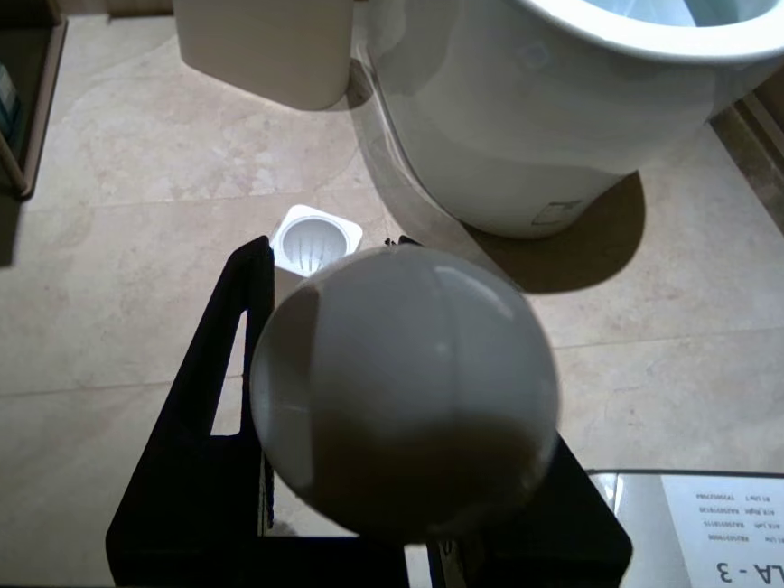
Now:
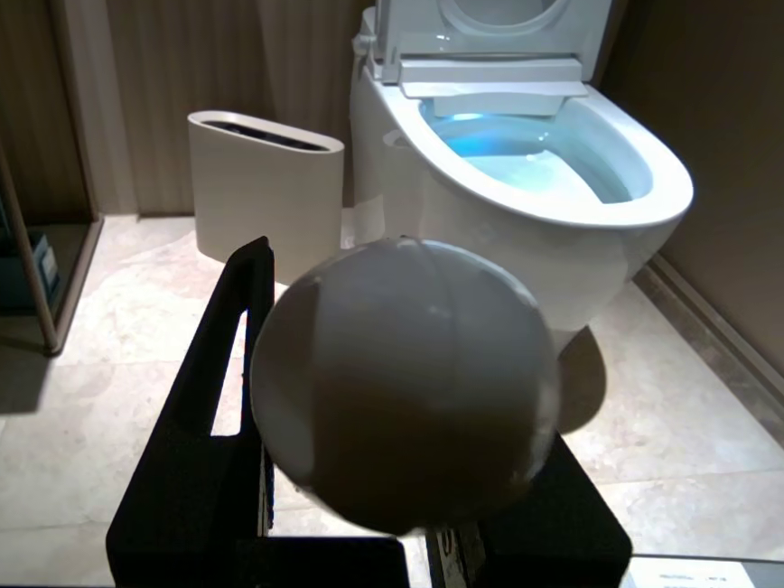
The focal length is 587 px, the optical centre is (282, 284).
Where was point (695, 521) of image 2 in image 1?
[717, 382]
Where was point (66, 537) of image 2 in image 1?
[57, 404]
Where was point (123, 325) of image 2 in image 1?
[100, 159]
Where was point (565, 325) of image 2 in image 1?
[613, 169]
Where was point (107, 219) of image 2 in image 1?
[72, 22]
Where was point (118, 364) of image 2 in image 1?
[98, 207]
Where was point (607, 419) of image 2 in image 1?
[640, 269]
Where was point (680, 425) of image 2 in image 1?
[719, 276]
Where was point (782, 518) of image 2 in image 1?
out of view
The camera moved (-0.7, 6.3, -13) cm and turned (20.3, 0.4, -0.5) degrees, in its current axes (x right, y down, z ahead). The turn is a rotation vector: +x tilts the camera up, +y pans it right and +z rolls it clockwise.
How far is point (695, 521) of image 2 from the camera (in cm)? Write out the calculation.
Same point in image 1: (717, 382)
Lens distortion: small
Corrected for the turn = (717, 382) rotated by (-20.3, -0.4, 0.5) degrees = (768, 623)
Shift in y = 623 - 521 = 102 px
Pixels from centre = 623 - 284 = 339 px
Depth = (focal length * move down - pixels from centre * move ahead) / shift = (587 * 6.3 - 339 * (-13)) / 102 = (3698.1 - (-4407)) / 102 = 8105.1 / 102 = 79.5 cm
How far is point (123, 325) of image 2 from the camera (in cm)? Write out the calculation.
Same point in image 1: (100, 159)
Lens distortion: small
Corrected for the turn = (100, 159) rotated by (-20.3, -0.4, 0.5) degrees = (98, 368)
Shift in y = 368 - 325 = 43 px
Pixels from centre = 368 - 284 = 84 px
Depth = (focal length * move down - pixels from centre * move ahead) / shift = (587 * 6.3 - 84 * (-13)) / 43 = (3698.1 - (-1092)) / 43 = 4790.1 / 43 = 111.4 cm
